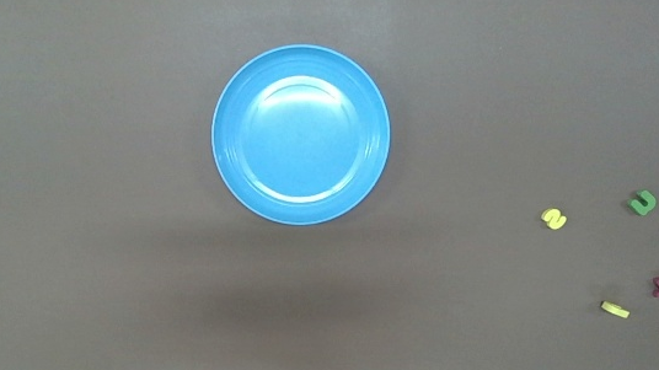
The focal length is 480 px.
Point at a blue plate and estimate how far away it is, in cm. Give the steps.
Position in the image: (300, 128)
Endpoints: (300, 46), (300, 224)
Span in pixels = 224 − 46 = 178 px
Physical span ≈ 19.6 cm
Depth = focal length × physical span / span in pixels = 480 × 19.6 / 178 = 52.9 cm
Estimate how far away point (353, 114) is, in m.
0.537
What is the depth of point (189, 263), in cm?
58.9
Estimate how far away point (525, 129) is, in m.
0.538
